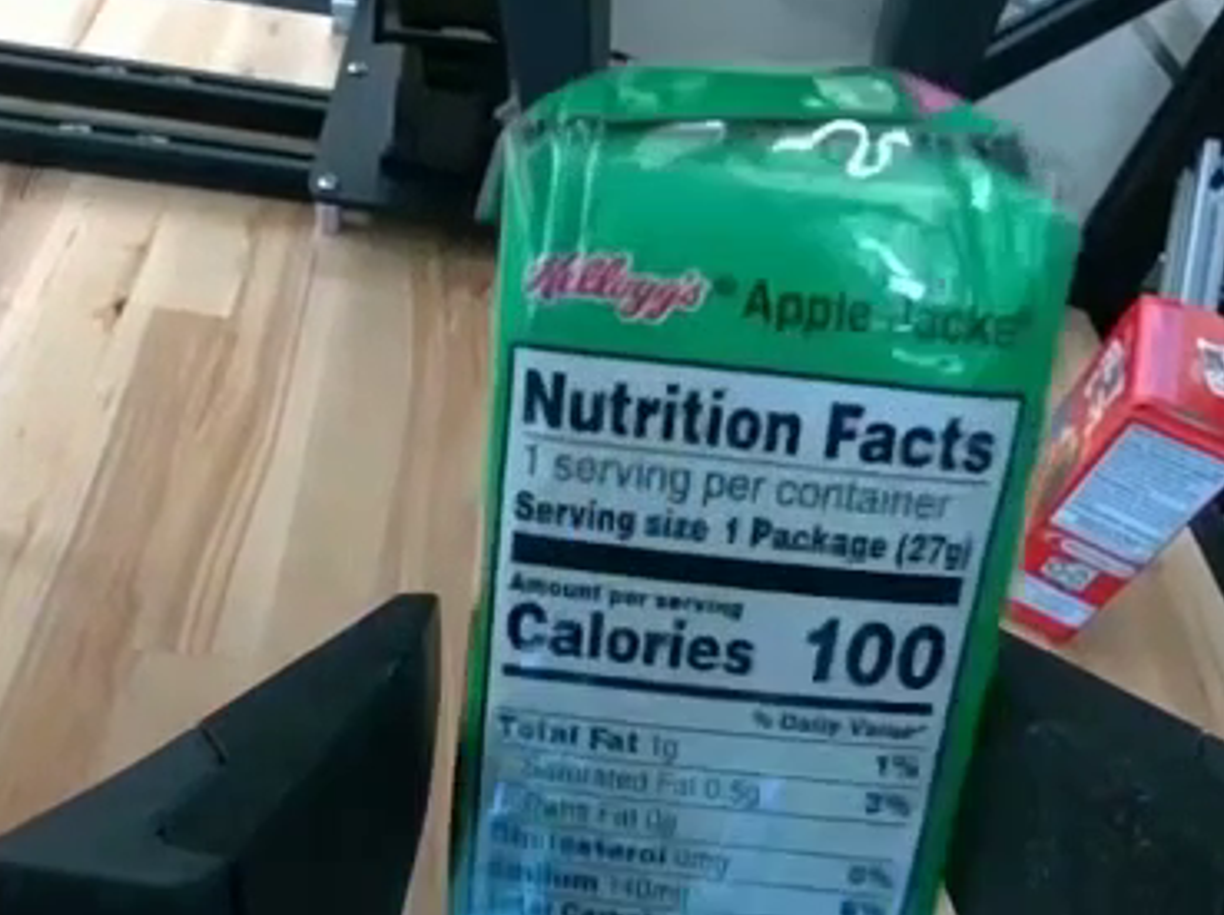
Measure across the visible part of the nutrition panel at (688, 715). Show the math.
Physical size: about 3.4 cm
Edge pixels: (484, 695), (940, 741)
Apparent size = sqrt((940 - 484)^2 + (741 - 695)^2) = 458 px
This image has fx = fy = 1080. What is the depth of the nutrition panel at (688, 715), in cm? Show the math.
Distance = focal length * physical size / apparent size = 1080 * 3.4 / 458 = 8.0 cm
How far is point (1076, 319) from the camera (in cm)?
59.6
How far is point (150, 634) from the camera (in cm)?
37.3
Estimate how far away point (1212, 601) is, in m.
0.47
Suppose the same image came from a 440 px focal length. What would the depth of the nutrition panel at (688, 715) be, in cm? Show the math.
Distance = focal length * physical size / apparent size = 440 * 3.4 / 458 = 3.3 cm
